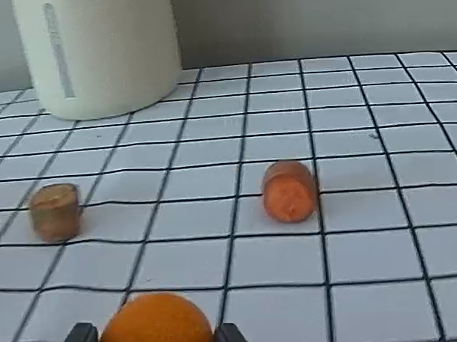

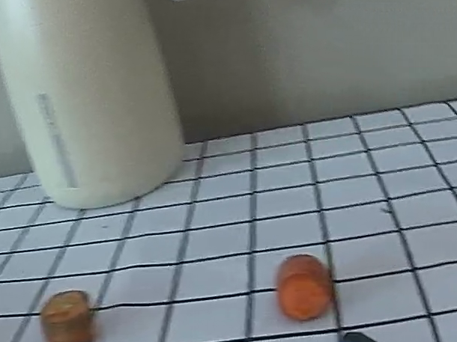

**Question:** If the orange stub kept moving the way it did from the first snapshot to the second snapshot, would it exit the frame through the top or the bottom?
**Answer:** the bottom

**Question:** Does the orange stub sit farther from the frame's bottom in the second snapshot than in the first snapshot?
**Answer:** no

